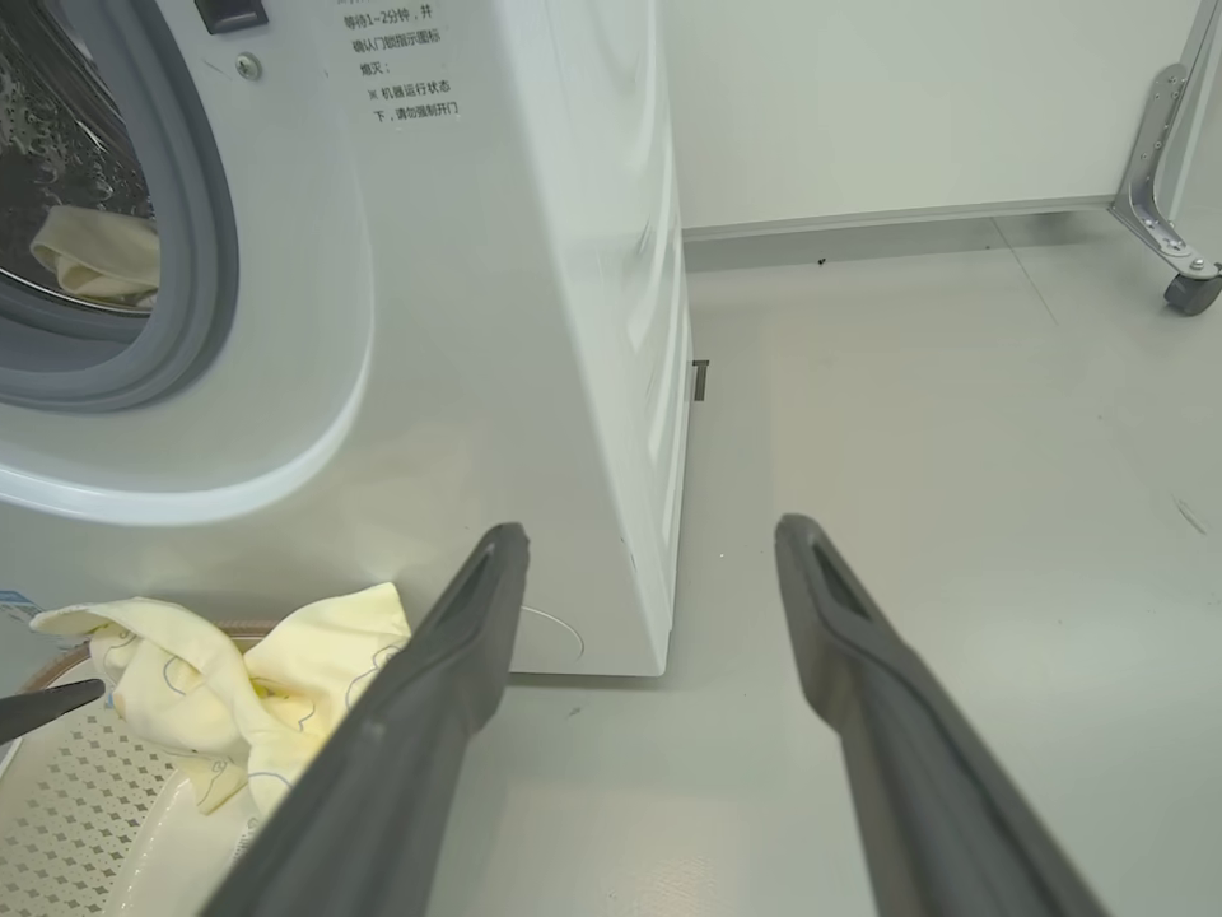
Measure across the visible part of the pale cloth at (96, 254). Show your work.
Physical size ≈ 5.9 cm
Endpoints: (90, 299), (104, 210)
Size in the image = sqrt((104 - 90)^2 + (299 - 210)^2) = 90 px
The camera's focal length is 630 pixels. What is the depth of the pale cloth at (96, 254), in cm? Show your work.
Depth = focal length * physical size / size in the image = 630 * 5.9 / 90 = 41.3 cm
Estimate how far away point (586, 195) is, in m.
0.267
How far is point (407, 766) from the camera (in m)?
0.066
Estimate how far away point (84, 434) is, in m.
0.369
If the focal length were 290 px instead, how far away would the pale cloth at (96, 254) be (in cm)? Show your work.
Depth = focal length * physical size / size in the image = 290 * 5.9 / 90 = 19.0 cm
